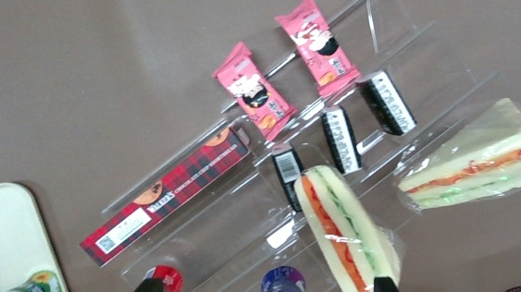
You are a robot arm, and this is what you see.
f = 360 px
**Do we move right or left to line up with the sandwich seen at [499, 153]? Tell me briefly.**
Right, no doubt.

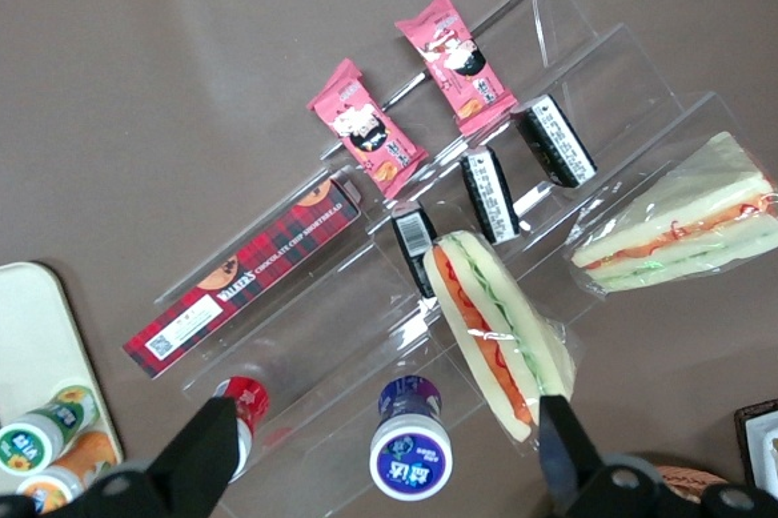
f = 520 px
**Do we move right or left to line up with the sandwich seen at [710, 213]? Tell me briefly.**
Right, no doubt.

